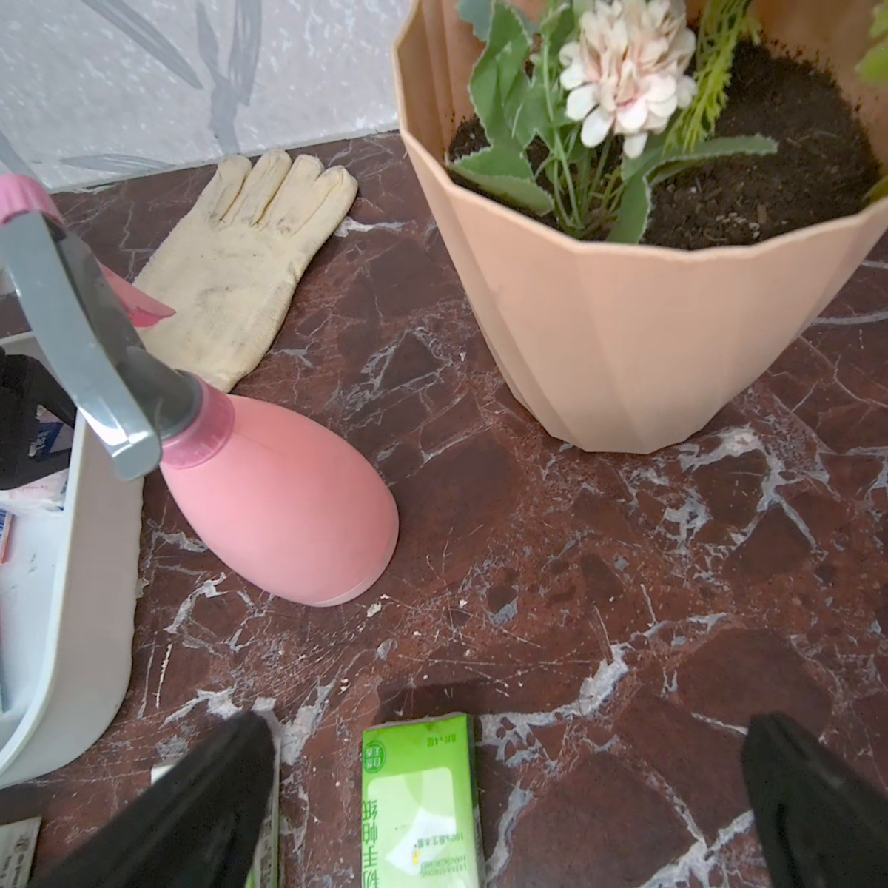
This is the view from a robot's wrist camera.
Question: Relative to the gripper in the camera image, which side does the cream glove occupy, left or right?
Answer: left

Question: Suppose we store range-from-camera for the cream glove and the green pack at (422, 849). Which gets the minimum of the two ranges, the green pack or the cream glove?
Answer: the green pack

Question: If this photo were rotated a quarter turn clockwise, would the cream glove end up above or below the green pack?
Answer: above

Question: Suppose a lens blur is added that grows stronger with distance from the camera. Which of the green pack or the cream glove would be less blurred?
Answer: the green pack

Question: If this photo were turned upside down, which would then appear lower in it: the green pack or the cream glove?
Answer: the cream glove

